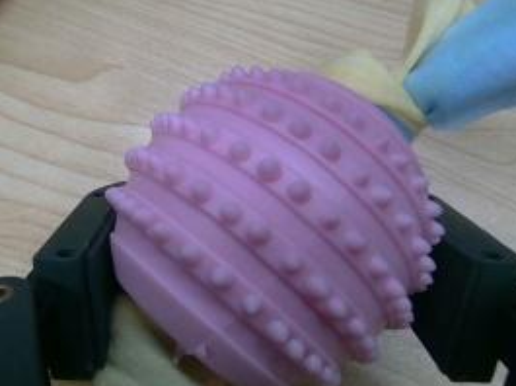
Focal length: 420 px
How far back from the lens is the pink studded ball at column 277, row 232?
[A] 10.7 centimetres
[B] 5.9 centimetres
[B]
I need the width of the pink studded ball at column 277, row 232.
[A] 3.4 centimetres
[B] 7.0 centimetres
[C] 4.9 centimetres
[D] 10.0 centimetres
[C]
